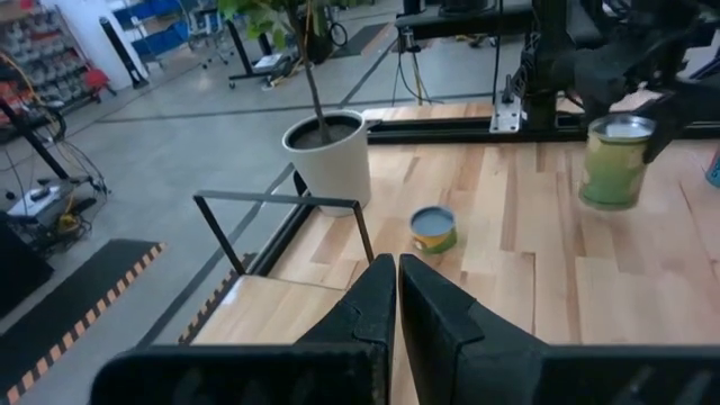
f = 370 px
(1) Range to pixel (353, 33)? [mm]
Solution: 5399
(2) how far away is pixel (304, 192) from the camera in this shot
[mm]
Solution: 671
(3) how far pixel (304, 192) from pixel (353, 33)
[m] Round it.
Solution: 5.37
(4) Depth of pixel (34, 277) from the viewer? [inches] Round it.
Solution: 83
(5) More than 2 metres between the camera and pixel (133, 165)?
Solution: yes
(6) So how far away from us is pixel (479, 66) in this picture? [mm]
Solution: 3416
